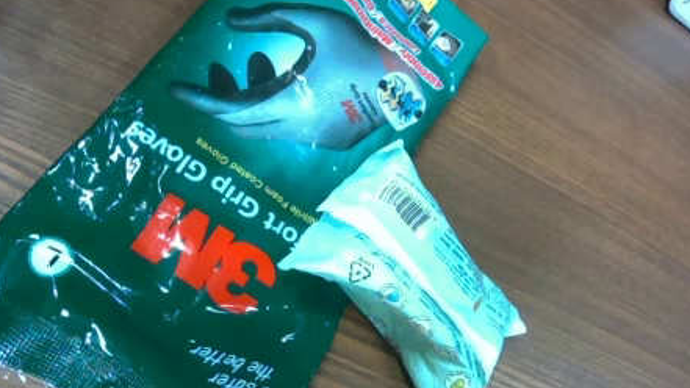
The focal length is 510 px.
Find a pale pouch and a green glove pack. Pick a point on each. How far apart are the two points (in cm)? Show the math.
Pale pouch: at (418, 282), depth ≈ 21.6 cm
Green glove pack: at (216, 229), depth ≈ 21.8 cm
Offset across the image ≈ 8.9 cm
Depth offset = 21.8 - 21.6 = 0.2 cm
Straight-line distance = √(offset across the image² + depth offset²) = √(8.9² + 0.2²) = 8.9 cm
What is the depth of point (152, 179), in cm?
21.3
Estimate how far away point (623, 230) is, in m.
0.343
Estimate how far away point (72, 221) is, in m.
0.202
